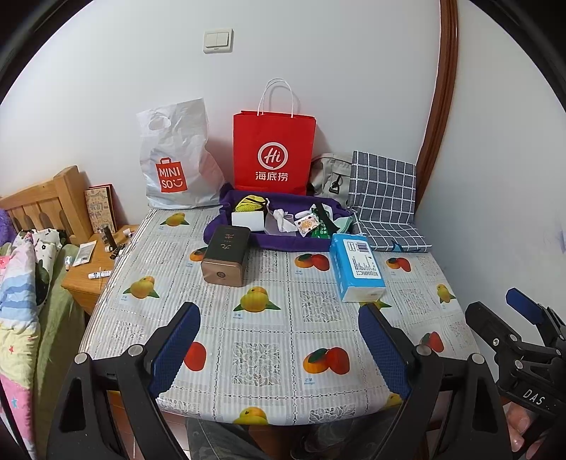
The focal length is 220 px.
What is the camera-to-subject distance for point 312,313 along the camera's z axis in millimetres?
399

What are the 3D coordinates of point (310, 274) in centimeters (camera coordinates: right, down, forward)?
(6.8, 6.3, 48.0)

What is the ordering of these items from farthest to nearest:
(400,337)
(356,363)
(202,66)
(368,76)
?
(368,76), (202,66), (356,363), (400,337)

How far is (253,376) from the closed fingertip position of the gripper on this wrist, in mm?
246

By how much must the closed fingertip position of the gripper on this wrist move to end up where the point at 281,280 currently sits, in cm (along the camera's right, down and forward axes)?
(0.5, 3.9, 32.8)

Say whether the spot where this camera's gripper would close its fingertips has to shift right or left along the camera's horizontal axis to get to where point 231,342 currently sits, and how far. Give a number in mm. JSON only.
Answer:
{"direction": "left", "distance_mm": 81}

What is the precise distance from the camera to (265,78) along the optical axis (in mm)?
523

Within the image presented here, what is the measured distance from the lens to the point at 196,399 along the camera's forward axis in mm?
257

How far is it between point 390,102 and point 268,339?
2.673 ft

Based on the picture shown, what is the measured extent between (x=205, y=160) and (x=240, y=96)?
0.820ft

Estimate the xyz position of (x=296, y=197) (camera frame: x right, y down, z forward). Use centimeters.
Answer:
(5.3, -14.9, 66.1)

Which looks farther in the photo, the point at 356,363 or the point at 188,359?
the point at 356,363

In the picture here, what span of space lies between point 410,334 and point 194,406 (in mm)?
427

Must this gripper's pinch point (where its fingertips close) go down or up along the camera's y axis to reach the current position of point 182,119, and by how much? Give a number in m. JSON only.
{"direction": "up", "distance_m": 0.335}

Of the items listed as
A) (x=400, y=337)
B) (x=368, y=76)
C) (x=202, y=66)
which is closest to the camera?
(x=400, y=337)

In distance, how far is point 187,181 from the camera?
1.729ft

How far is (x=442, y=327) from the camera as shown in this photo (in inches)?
14.93

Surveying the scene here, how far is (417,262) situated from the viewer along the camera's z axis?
1.779 feet

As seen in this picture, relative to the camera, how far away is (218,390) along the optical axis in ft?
0.900

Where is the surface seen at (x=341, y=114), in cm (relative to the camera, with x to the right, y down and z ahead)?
(20.8, -43.9, 61.2)

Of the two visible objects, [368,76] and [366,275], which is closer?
[366,275]

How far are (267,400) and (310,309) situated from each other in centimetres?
19.2

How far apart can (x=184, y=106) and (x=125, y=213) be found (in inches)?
24.89

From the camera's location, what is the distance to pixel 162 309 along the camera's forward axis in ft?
1.201

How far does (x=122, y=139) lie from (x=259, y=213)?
0.616 m

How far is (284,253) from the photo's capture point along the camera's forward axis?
517 mm
